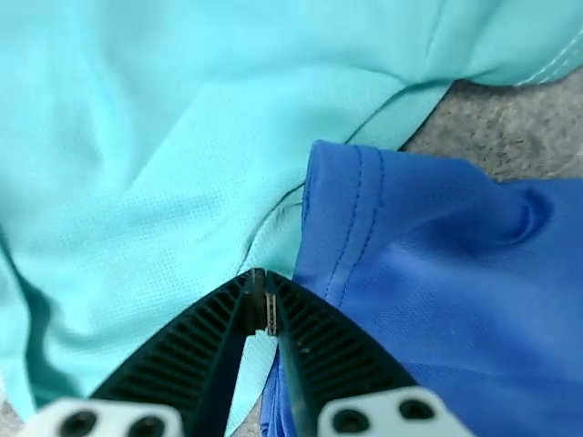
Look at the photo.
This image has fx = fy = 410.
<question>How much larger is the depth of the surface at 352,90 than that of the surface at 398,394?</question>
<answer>3.7 cm</answer>
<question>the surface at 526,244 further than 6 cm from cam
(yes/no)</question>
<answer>yes</answer>
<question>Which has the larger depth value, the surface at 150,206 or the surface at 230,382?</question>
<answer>the surface at 150,206</answer>
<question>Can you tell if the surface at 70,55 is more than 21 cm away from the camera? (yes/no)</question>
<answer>no</answer>
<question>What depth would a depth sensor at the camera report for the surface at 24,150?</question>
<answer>12.5 cm</answer>
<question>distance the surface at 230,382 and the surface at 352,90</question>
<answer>8.3 cm</answer>
